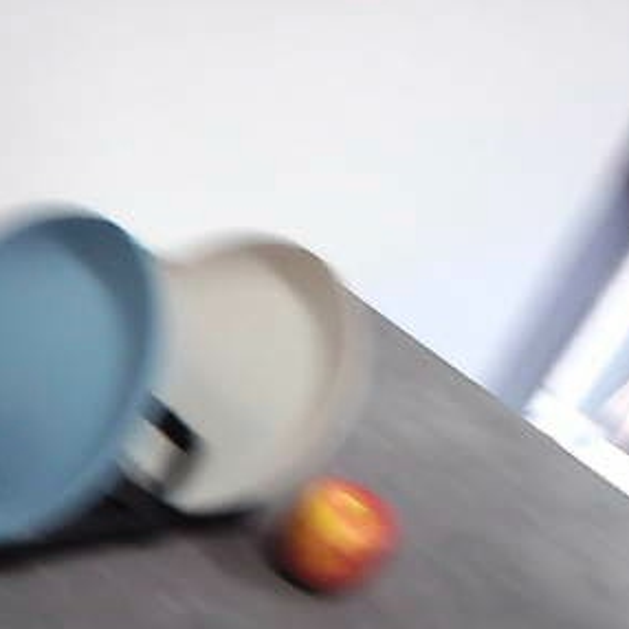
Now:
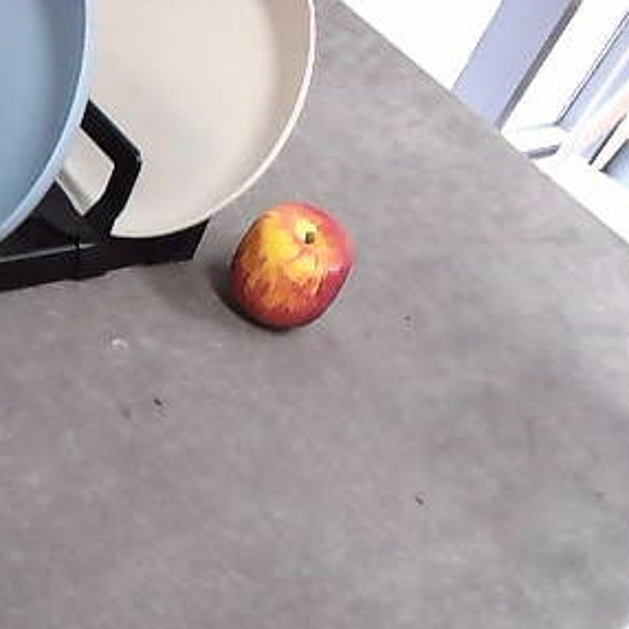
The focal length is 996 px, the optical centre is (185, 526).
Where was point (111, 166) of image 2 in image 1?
[171, 449]
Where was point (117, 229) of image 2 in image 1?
[174, 504]
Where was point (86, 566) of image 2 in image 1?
out of view
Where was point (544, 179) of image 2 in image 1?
[578, 464]
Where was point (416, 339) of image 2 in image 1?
[458, 607]
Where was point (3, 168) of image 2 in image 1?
[69, 448]
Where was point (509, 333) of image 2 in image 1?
[550, 603]
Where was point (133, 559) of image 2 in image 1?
out of view
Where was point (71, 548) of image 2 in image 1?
out of view
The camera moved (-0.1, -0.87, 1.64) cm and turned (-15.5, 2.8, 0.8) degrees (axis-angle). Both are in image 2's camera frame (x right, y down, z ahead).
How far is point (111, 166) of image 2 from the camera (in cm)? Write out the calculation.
In image 1: (171, 449)
Lens distortion: small
With the camera's turn undone = (171, 449) rotated by (15.5, -2.8, -0.8) degrees = (116, 165)
Disparity in x = 116 - 111 = 5 px, too small to triangulate
Estimated depth ≈ 59.9 cm
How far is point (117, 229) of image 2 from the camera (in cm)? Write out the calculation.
In image 1: (174, 504)
Lens distortion: small
With the camera's turn undone = (174, 504) rotated by (15.5, -2.8, -0.8) degrees = (121, 226)
Disparity in x = 121 - 117 = 4 px, too small to triangulate
Estimated depth ≈ 59.4 cm
